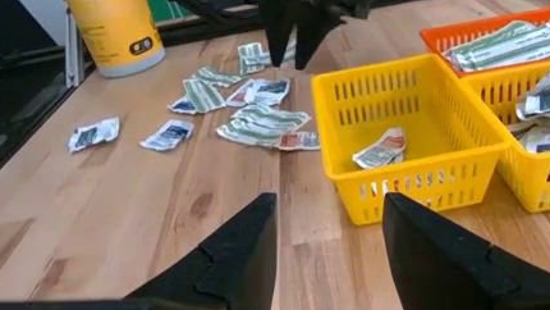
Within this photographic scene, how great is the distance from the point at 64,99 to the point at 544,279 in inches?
25.84

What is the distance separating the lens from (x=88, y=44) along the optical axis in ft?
2.06

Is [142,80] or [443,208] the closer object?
[443,208]

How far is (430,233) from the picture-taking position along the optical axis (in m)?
0.08

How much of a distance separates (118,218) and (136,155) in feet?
0.31

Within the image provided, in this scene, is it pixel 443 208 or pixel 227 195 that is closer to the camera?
pixel 443 208

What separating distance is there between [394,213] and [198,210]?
26.6cm

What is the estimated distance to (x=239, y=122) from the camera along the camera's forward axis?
44.5 cm

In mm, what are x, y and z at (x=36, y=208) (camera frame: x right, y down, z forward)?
(-220, 49, 397)

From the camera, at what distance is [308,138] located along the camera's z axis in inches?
15.53

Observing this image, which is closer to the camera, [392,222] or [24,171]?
[392,222]

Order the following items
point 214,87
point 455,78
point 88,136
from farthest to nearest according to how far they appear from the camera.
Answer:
point 214,87 > point 88,136 > point 455,78

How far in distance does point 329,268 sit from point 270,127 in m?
0.19

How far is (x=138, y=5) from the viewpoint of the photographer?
0.61m

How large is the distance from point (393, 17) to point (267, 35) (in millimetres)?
267

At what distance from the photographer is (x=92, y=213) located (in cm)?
37.0

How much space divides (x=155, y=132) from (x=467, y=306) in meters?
0.44

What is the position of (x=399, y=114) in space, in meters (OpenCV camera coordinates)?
(0.117, -0.038, 0.385)

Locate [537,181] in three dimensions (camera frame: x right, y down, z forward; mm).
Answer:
(158, 16, 243)

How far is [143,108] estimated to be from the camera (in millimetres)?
530

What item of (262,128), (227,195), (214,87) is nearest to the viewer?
(227,195)

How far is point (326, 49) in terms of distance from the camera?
1.868ft

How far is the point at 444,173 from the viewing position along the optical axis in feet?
0.83
